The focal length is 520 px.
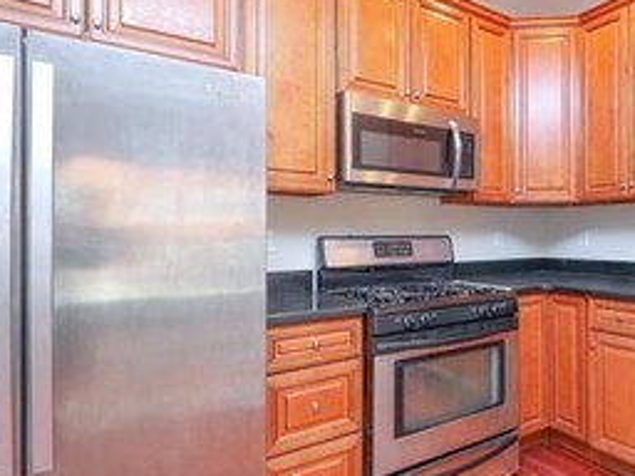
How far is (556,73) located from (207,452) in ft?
8.19

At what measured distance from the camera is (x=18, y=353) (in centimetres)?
155

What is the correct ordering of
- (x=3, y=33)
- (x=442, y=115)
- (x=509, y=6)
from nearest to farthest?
1. (x=3, y=33)
2. (x=442, y=115)
3. (x=509, y=6)

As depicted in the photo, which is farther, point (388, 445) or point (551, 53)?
point (551, 53)

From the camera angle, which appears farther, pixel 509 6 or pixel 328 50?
pixel 509 6

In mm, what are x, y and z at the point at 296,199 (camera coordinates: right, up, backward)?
(-24, 189, -2741)

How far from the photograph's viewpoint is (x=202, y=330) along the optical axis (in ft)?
5.63

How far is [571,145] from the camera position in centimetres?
267

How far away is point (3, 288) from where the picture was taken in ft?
4.99

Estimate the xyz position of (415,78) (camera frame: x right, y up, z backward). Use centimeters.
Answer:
(53, 80, -256)

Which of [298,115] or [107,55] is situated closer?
[107,55]

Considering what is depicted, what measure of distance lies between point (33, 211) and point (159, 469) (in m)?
0.75

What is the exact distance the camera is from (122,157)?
1643mm

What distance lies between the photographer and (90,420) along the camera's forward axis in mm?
1618

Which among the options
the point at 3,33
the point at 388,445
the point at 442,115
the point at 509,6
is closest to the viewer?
the point at 3,33

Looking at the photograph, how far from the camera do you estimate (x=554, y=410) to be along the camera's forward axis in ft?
8.29

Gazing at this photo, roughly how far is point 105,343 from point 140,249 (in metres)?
0.26

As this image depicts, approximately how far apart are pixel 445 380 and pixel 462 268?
1.04 meters

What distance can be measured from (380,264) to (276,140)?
0.89 m

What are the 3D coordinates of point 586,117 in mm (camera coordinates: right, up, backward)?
(1538, 696, -2614)

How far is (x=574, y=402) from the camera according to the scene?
2390 millimetres

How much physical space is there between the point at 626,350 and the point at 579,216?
1240mm

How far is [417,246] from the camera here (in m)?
2.92
